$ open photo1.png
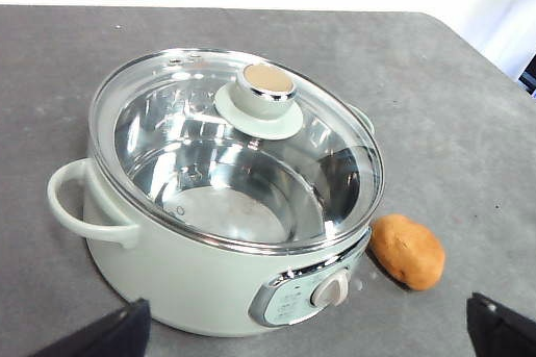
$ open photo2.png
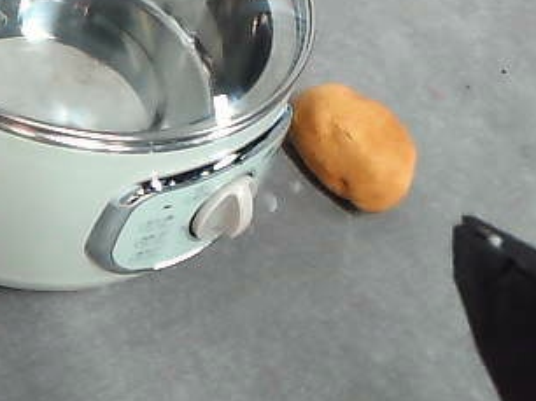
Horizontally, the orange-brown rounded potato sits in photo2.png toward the right.
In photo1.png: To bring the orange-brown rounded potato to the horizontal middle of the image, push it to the left.
